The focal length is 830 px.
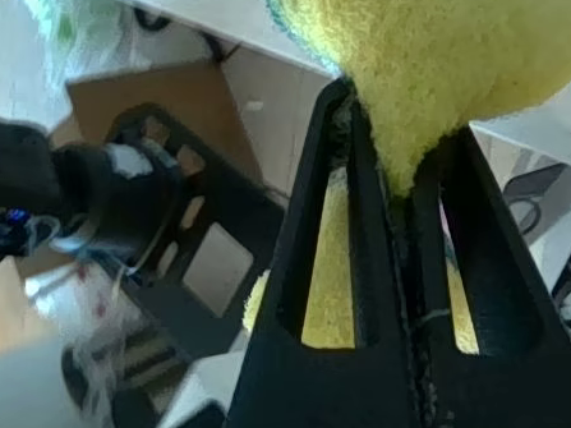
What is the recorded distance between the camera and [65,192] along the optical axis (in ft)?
2.001

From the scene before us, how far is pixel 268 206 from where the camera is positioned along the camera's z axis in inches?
24.91

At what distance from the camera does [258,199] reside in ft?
2.096

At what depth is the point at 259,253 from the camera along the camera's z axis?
2.073 ft

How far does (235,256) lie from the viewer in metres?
0.653
